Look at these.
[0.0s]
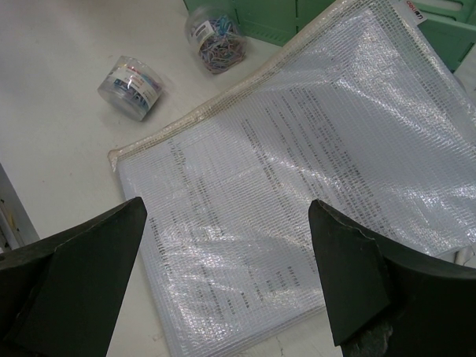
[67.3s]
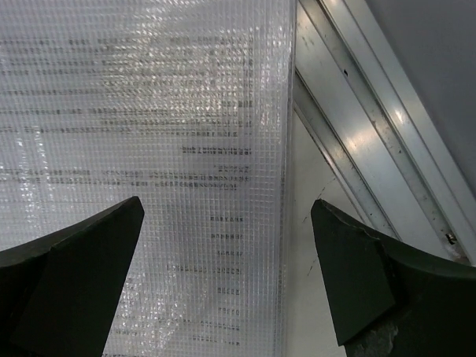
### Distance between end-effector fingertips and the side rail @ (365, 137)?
3.3 in

